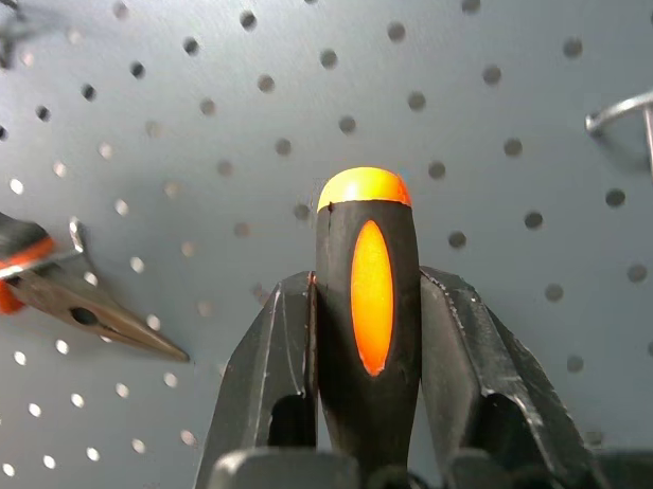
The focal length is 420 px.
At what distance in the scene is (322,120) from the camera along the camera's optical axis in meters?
0.149

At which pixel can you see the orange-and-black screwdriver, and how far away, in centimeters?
(369,299), 8.7 centimeters

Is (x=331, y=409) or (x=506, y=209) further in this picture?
(x=506, y=209)

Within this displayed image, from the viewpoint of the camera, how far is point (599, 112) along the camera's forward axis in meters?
0.132

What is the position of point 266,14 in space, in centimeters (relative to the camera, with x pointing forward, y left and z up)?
(14.9, 2.1, 8.2)

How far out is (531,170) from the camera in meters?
0.138

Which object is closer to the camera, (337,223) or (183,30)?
(337,223)

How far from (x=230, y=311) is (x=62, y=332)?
77 millimetres

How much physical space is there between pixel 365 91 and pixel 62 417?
18.4 centimetres

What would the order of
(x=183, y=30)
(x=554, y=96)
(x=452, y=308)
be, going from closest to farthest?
(x=452, y=308), (x=554, y=96), (x=183, y=30)

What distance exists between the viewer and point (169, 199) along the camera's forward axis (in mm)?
163

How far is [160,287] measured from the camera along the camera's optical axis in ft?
0.544

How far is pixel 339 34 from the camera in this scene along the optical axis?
14.5 cm

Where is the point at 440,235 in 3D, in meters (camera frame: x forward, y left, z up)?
(0.145, -0.040, 0.003)

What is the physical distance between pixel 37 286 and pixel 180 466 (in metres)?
0.091

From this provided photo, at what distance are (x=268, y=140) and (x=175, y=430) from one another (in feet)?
0.402

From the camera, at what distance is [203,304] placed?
163 mm

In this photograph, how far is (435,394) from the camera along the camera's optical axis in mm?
82
